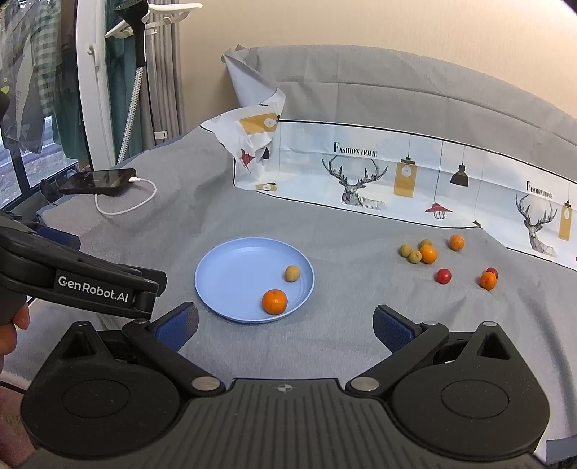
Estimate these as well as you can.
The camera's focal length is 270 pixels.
Prompt: I need to know: is the surface at (105, 319) nearer the camera than the surface at (196, 213) is?
Response: yes

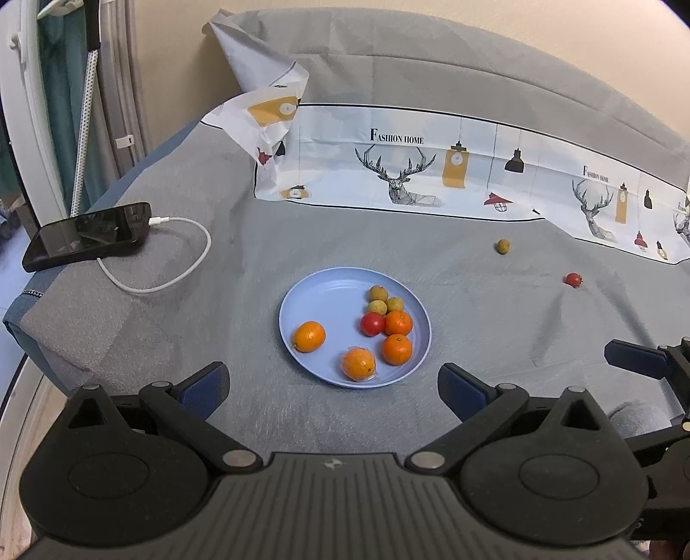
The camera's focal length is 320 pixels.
Prompt: I need to know: is the surface at (547, 131) nearer the camera than the surface at (451, 493) is?
Response: no

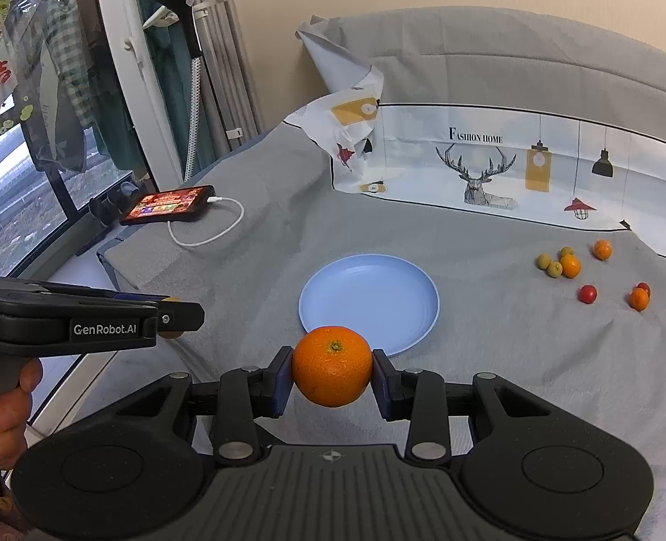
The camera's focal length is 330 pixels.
Prompt: I need to know: is the surface at (488, 528) nearer the camera than the surface at (577, 240) is?
Response: yes

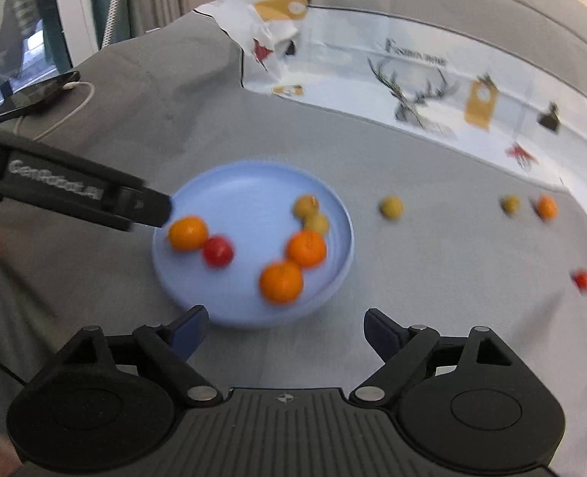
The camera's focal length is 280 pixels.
Prompt: I need to know: is the surface at (150, 264) nearer the camera than the surface at (70, 115) is?
Response: no

